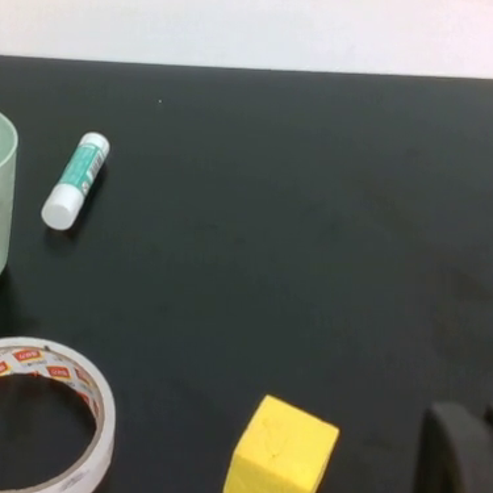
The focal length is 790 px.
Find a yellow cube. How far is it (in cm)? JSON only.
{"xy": [280, 464], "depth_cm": 33.4}
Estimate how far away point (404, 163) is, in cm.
58.1
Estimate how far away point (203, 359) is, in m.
0.422
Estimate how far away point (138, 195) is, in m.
0.528
